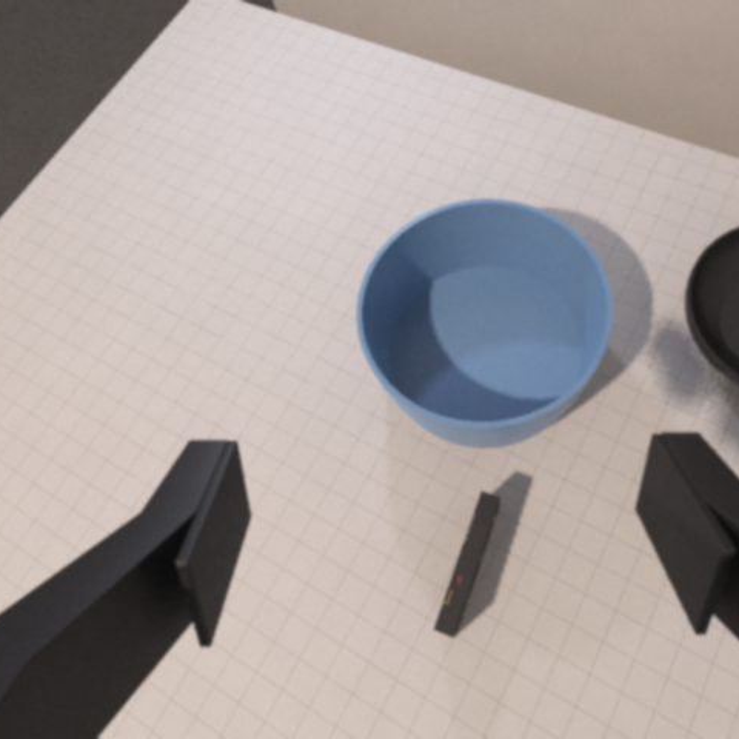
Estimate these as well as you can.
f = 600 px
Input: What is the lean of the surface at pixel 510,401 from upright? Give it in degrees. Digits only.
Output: 90
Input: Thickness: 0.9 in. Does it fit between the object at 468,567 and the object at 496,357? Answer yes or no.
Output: Yes
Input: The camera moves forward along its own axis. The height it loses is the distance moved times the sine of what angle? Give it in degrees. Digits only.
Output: 66
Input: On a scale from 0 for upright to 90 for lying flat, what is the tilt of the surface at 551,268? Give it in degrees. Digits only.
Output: 6
